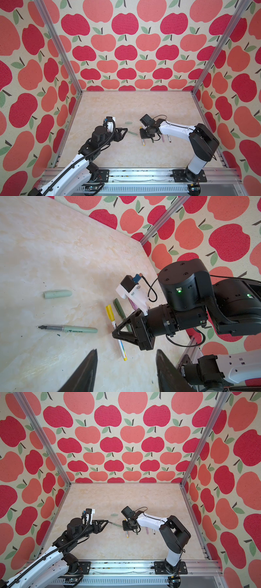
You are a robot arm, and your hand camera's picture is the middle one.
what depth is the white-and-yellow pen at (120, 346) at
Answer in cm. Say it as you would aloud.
twenty-nine centimetres
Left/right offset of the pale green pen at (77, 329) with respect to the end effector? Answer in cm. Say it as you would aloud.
left by eleven centimetres
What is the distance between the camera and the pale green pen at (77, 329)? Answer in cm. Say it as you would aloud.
twenty-five centimetres
